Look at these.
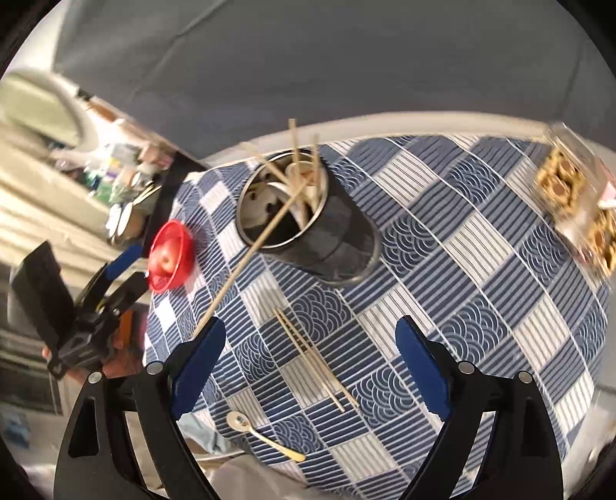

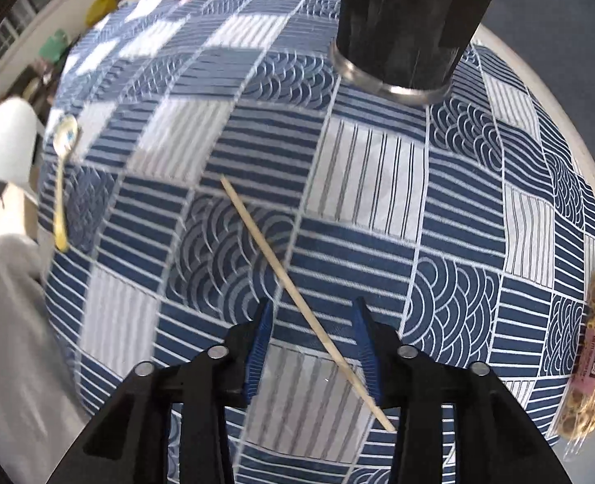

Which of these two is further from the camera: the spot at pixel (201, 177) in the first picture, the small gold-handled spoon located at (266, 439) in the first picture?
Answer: Probably the spot at pixel (201, 177) in the first picture.
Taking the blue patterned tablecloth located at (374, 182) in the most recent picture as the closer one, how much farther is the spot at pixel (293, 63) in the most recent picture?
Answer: Approximately 1.0 inches.
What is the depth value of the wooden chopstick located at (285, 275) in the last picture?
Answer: It's 5.6 inches away.
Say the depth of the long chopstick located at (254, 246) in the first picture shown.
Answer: It's roughly 7.9 inches from the lens.
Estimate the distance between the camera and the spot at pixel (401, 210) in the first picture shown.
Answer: About 12.4 inches.
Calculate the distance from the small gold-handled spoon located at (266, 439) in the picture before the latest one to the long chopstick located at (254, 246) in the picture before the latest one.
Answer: Approximately 12.8 inches.
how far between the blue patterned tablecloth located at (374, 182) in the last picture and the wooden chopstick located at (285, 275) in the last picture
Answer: Straight line: 3.1 inches.
